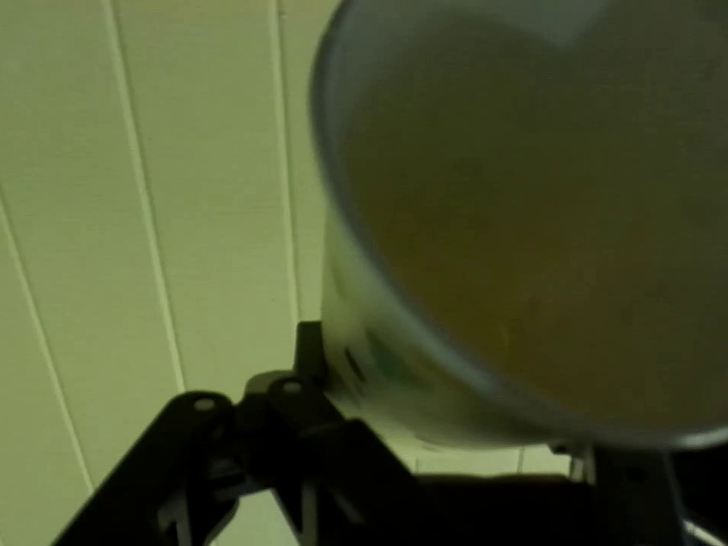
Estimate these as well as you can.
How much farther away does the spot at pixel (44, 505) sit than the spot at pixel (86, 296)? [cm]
around 7.0 centimetres
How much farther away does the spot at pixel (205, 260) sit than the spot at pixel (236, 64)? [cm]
around 4.5 centimetres
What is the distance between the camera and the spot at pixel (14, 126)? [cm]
around 29.1 centimetres
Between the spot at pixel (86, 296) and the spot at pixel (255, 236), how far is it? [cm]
around 11.5 centimetres
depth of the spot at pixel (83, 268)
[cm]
around 32.9 centimetres
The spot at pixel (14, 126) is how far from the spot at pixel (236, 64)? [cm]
around 12.8 centimetres
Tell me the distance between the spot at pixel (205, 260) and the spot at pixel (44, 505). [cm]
around 24.8 centimetres
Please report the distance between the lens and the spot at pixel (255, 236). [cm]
around 33.0 centimetres
